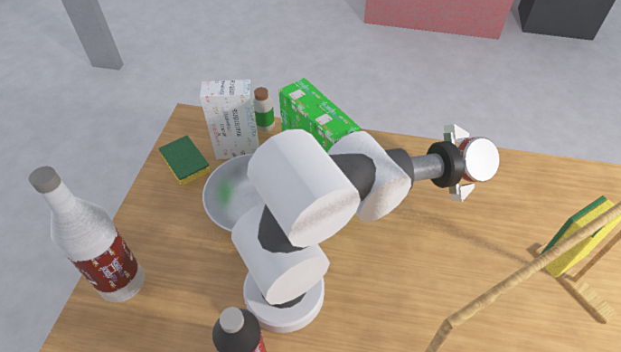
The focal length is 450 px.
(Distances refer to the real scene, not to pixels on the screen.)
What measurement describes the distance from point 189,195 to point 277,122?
0.871 ft

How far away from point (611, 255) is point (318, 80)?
5.080ft

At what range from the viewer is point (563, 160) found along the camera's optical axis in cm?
97.6

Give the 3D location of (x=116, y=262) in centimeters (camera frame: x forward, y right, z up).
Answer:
(71.4, -29.8, -13.3)

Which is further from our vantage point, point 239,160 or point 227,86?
point 239,160

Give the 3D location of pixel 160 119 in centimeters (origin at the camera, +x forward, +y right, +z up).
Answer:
(198.9, -65.0, 24.4)

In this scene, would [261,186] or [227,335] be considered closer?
[261,186]

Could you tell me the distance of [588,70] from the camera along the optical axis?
219.7 cm

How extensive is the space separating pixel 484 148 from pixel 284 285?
17.84 inches

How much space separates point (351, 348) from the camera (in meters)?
0.74

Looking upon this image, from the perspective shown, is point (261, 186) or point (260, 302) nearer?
point (261, 186)

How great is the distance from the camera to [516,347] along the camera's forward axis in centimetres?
73.2

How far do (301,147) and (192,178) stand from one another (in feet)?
1.48

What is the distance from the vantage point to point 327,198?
1.715 feet

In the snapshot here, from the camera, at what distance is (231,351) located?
2.027 feet

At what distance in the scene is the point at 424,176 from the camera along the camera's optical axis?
2.536 feet

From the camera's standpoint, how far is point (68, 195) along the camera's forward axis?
0.61m
